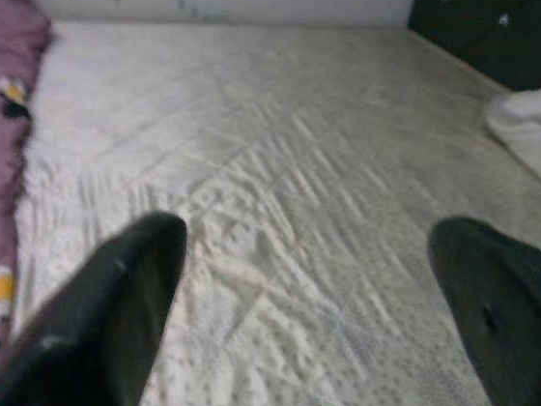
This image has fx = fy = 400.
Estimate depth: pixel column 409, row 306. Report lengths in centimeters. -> Approx. 50.5 cm
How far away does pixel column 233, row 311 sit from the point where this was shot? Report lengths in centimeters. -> Approx. 47.7 cm
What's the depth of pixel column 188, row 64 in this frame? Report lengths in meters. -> Approx. 1.027 m
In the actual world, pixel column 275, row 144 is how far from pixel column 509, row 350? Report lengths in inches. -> Approx. 28.4 in
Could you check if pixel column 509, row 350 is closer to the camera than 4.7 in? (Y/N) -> Y
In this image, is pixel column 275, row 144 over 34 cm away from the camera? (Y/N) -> Y
